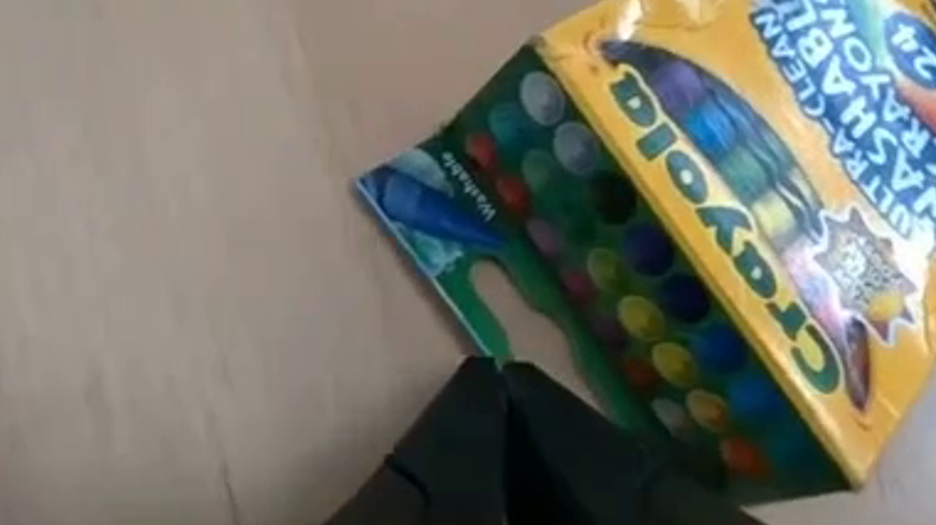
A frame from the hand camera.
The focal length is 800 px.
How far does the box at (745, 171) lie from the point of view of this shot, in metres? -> approx. 0.096 meters
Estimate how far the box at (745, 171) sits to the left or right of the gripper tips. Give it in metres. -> right 0.027 meters
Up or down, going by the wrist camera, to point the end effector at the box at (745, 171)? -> up
